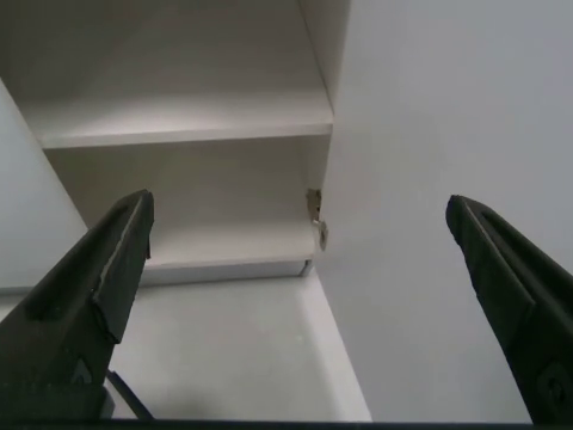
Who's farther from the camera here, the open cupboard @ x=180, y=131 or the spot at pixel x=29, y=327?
I think the open cupboard @ x=180, y=131.

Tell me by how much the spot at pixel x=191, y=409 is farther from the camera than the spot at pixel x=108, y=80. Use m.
Roughly 0.088 m.

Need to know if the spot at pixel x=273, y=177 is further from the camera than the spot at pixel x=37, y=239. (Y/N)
Y.

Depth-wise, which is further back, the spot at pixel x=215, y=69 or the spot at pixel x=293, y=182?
The spot at pixel x=293, y=182 is farther.

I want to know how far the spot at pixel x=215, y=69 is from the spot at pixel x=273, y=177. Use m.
I get 0.274 m.

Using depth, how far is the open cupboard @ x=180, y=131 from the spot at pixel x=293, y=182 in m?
approx 0.338 m

